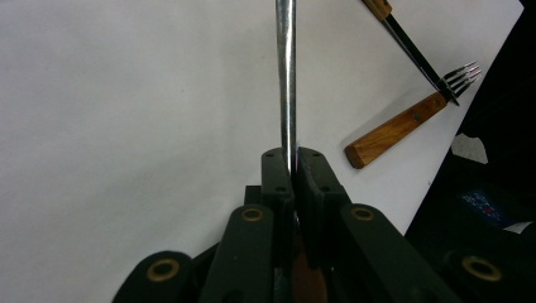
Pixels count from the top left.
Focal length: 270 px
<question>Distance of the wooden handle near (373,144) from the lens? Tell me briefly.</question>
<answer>Close to 0.17 m.</answer>
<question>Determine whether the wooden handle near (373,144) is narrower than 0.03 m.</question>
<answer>Yes</answer>
